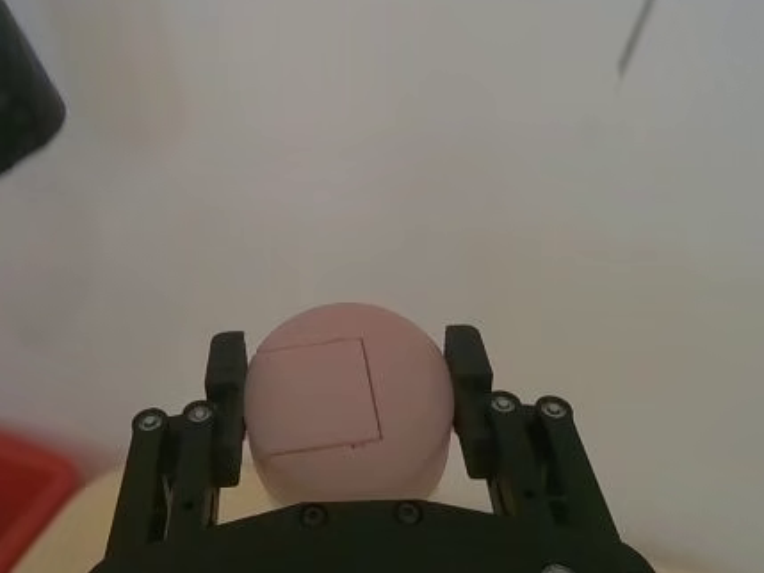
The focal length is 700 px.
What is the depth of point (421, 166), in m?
0.28
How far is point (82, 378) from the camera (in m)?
0.39
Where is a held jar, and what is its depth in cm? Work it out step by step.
Pixel: (341, 399)
Opposite edges: (247, 405), (453, 397)
Span in pixels = √((453 − 247)² + (405 − 397)²) = 206 px
Physical span ≈ 4.6 cm
Distance = focal length × physical span / span in pixels = 700 × 4.6 / 206 = 15.6 cm
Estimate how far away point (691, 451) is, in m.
0.29
